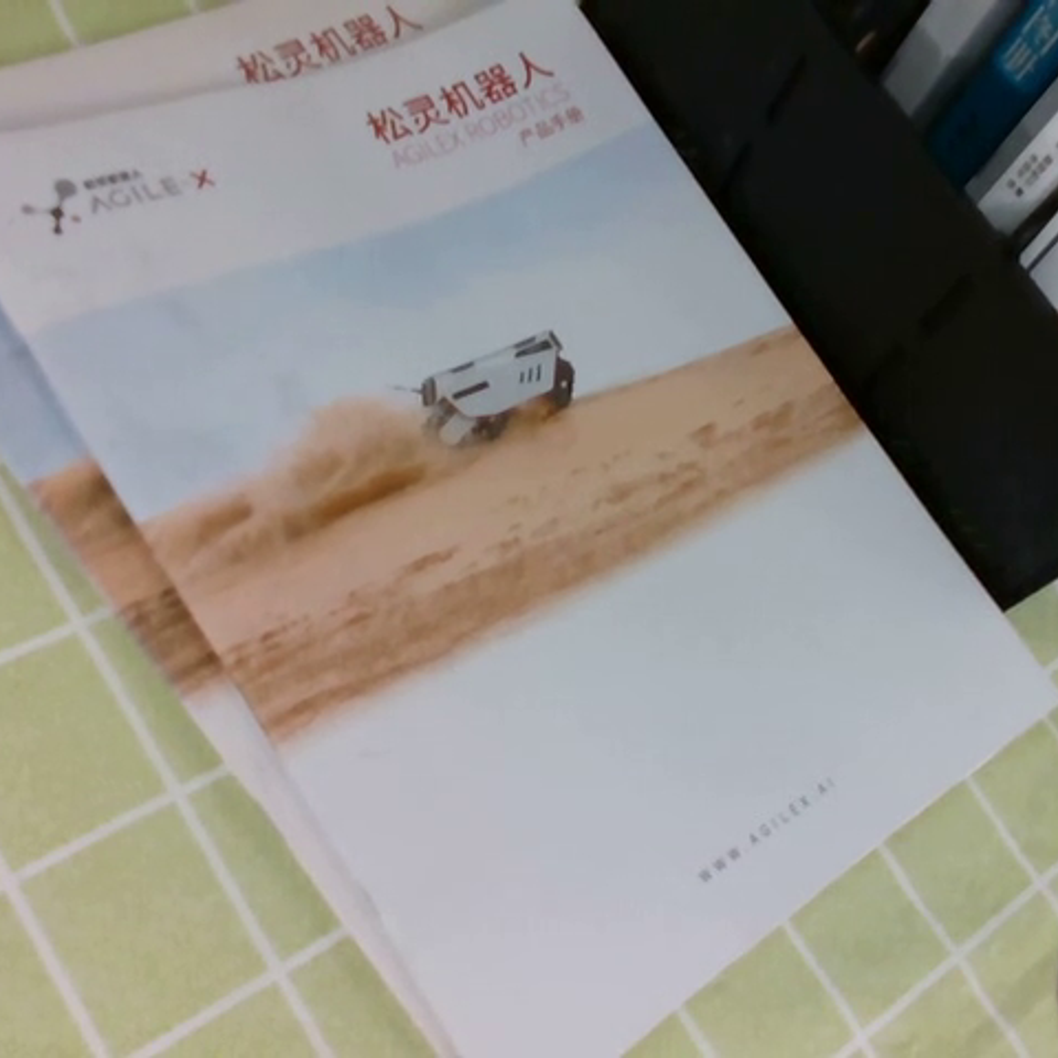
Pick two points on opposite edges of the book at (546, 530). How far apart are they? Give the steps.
Physical size ~ 28.7 cm
Endpoints: (274, 86), (784, 918)
Size in the image = sqrt((784 - 274)**2 + (918 - 86)**2) = 976 px
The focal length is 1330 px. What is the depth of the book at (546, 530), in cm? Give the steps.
Distance = focal length * physical size / size in the image = 1330 * 28.7 / 976 = 39.1 cm
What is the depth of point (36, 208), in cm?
36.2
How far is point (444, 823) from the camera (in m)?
0.337
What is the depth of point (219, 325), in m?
0.369
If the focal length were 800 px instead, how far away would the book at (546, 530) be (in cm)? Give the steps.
Distance = focal length * physical size / size in the image = 800 * 28.7 / 976 = 23.5 cm
